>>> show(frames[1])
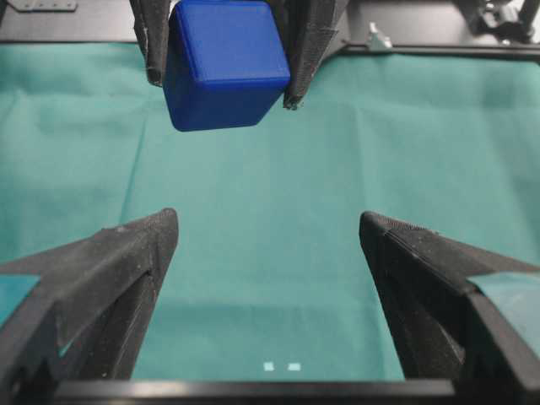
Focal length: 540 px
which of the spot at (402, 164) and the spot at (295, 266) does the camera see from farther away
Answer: spot at (402, 164)
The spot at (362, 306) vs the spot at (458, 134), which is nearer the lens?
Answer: spot at (362, 306)
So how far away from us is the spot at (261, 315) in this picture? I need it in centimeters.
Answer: 45.1
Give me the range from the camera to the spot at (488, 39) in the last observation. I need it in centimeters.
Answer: 70.0
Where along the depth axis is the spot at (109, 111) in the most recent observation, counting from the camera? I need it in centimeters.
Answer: 60.5
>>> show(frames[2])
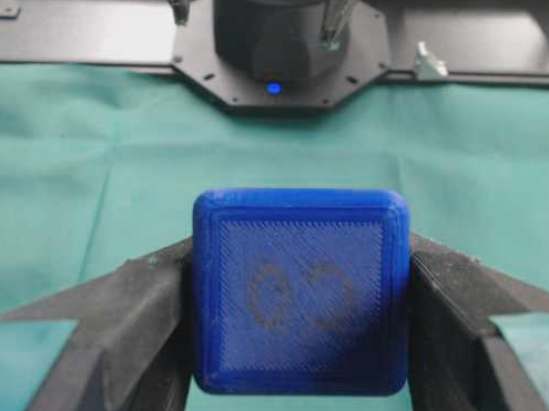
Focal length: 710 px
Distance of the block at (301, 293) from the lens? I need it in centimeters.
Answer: 13.8
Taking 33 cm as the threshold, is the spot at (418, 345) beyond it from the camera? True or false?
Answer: False.
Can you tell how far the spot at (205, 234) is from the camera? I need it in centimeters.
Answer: 13.8
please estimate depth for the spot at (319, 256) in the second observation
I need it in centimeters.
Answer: 13.7
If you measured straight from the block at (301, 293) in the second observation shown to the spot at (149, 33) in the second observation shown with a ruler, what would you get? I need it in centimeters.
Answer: 60.9
